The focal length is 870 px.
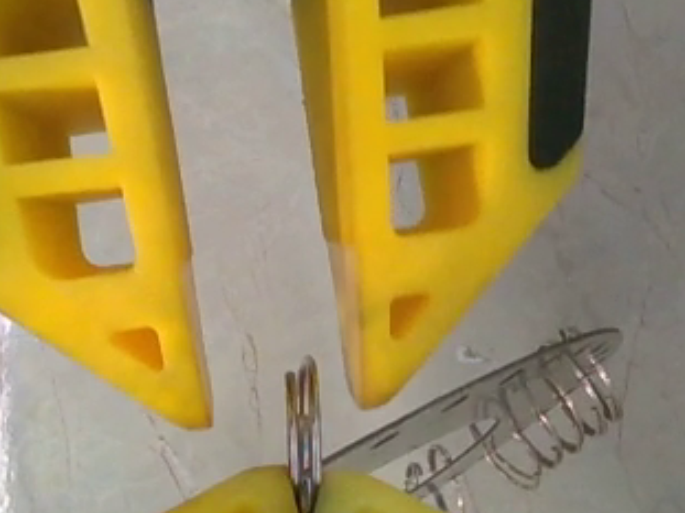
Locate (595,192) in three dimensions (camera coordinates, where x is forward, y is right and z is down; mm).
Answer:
(313, 90, -23)

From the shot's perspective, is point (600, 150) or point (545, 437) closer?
point (545, 437)

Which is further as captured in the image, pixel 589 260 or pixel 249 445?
pixel 589 260

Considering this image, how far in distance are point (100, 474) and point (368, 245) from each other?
203 mm

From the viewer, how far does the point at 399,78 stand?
9.4 cm

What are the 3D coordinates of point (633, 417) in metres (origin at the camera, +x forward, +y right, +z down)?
(0.285, 0.092, 0.051)

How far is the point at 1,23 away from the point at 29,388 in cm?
21.5

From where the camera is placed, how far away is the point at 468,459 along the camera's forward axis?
27.7 cm

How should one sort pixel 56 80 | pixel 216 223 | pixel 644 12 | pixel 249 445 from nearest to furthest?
1. pixel 56 80
2. pixel 249 445
3. pixel 216 223
4. pixel 644 12

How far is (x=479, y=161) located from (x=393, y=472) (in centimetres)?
19.7

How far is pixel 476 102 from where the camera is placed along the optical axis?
0.091 metres

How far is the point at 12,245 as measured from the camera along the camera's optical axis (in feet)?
0.283

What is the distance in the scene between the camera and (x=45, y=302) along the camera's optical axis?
89mm

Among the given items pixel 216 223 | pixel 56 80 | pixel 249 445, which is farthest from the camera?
pixel 216 223

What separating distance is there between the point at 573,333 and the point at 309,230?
0.095 meters

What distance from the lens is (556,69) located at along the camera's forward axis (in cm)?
8.9

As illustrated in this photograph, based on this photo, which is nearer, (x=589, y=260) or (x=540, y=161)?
(x=540, y=161)

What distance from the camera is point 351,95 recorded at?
3.39 inches

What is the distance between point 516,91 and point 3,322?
9.35 inches

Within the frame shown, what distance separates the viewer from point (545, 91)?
9.0 centimetres

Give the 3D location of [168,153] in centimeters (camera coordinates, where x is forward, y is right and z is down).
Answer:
(9.2, -1.9, -1.1)

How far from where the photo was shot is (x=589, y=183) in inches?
12.39
